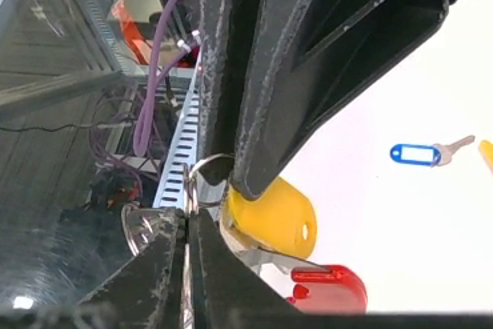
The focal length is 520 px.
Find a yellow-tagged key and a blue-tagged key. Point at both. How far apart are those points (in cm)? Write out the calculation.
Yellow-tagged key: pixel (279, 220), depth: about 16.1 cm
Blue-tagged key: pixel (403, 153), depth: about 52.7 cm
Difference across the image: about 18.8 cm
Depth difference = 52.7 - 16.1 = 36.6 cm
Straight-line distance = sqrt(difference across the image^2 + depth difference^2) = sqrt(18.8^2 + 36.6^2) = 41.1 cm
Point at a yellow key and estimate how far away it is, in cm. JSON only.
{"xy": [489, 151], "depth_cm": 50.8}
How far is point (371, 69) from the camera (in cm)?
14.7
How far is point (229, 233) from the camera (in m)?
0.151
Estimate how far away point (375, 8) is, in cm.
14.4
